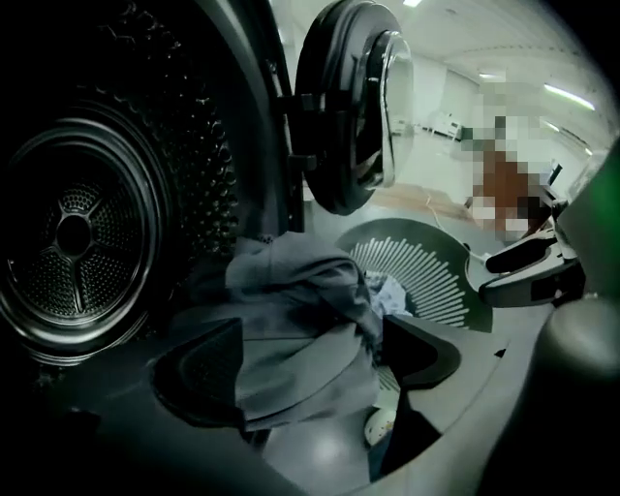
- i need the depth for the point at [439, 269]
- 29.5 cm
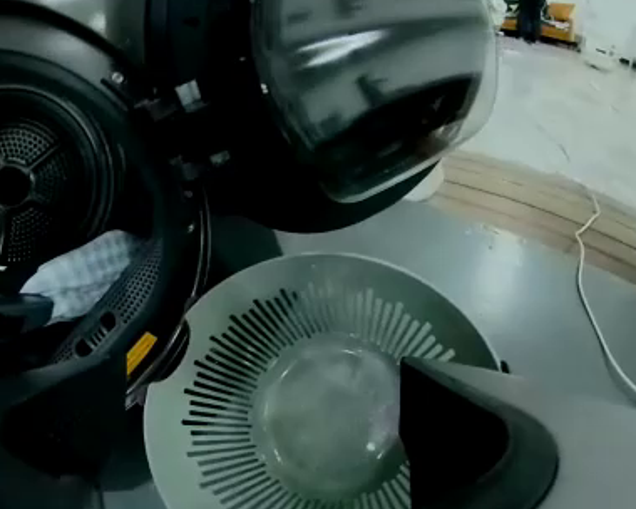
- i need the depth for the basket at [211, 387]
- 32.6 cm
